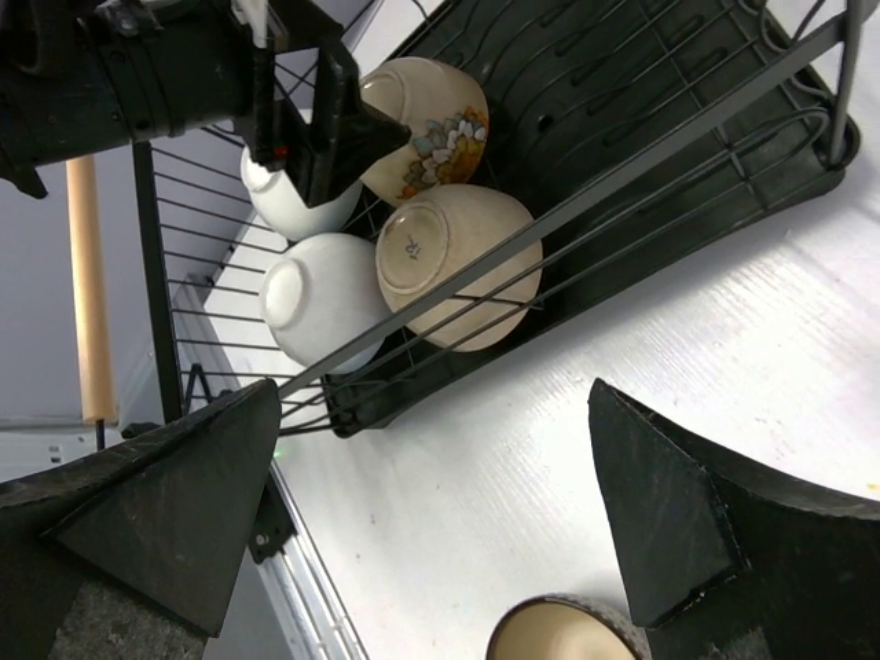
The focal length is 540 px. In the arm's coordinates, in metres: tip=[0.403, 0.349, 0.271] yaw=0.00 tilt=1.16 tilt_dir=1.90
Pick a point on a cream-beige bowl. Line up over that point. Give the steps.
Cream-beige bowl: at (454, 223)
Where the gripper would land: (681, 410)
Error right in the image ≈ -0.091 m
Error up in the image ≈ 0.110 m
Image right, in the arm's axes = (cos(yaw), sin(yaw)) = (cos(0.00), sin(0.00)) = (1.000, 0.000)
Image up, in the arm's axes = (-sin(yaw), cos(yaw)) = (0.000, 1.000)
Move = error right × image right + error up × image up = -0.091 × (1.000, 0.000) + 0.110 × (0.000, 1.000) = (-0.091, 0.110) m
Goal = tip + move = (0.403, 0.349) + (-0.091, 0.110) = (0.312, 0.459) m
Length of the move = √((-0.091)² + 0.110²) = 0.143 m
Lined up to begin with (within 0.02 m)? 0.143 ≥ 0.02, so no
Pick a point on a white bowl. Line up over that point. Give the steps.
White bowl: at (277, 200)
Where the gripper would land: (681, 410)
Error right in the image ≈ -0.277 m
Error up in the image ≈ 0.175 m
Image right, in the arm's axes = (cos(yaw), sin(yaw)) = (cos(0.00), sin(0.00)) = (1.000, 0.000)
Image up, in the arm's axes = (-sin(yaw), cos(yaw)) = (0.000, 1.000)
Move = error right × image right + error up × image up = -0.277 × (1.000, 0.000) + 0.175 × (0.000, 1.000) = (-0.277, 0.175) m
Goal = tip + move = (0.403, 0.349) + (-0.277, 0.175) = (0.126, 0.524) m
Length of the move = √((-0.277)² + 0.175²) = 0.328 m
Lined up to begin with (within 0.02 m)? 0.328 ≥ 0.02, so no
